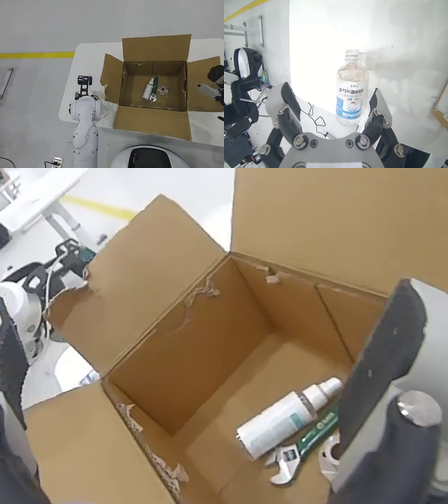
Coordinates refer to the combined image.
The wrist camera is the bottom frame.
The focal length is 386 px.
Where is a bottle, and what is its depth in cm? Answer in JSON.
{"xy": [285, 415], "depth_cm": 43.8}
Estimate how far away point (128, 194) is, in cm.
357.5
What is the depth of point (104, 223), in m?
3.370
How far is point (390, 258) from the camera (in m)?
0.316
